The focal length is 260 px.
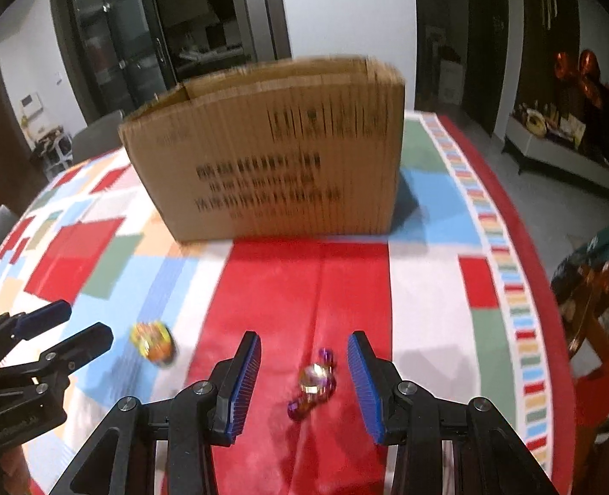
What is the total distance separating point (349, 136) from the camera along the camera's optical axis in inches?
6.84

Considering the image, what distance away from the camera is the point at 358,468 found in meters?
0.123

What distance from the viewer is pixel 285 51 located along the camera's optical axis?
39.97 inches

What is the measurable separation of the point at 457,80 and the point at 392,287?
3.467 metres

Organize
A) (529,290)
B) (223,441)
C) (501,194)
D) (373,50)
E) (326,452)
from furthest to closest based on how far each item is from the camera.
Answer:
(373,50) > (501,194) > (529,290) > (326,452) > (223,441)

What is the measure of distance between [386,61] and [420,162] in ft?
3.334

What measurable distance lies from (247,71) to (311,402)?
0.333 meters

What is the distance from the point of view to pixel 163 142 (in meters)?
0.181

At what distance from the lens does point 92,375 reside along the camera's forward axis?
178 mm

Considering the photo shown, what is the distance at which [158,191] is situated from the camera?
0.219 metres

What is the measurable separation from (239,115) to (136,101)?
72.34 inches

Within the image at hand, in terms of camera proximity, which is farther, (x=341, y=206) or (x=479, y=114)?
(x=479, y=114)

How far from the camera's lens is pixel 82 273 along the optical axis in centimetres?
27.8

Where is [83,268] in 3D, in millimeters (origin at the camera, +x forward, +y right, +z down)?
(284, -321, 24)

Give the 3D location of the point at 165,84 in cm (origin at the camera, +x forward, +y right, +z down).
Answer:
(122.5, -84.2, -102.0)

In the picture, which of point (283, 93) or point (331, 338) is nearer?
point (283, 93)

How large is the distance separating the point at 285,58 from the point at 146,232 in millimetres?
1166

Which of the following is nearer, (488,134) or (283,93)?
(283,93)

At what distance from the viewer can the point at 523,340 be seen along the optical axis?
0.158m

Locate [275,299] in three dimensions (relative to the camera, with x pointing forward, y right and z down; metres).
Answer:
(0.221, -0.025, 0.044)

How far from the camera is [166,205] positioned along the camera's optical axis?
0.233 meters

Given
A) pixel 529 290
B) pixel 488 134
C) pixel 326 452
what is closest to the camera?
pixel 326 452

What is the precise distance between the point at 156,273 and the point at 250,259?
11.1 cm
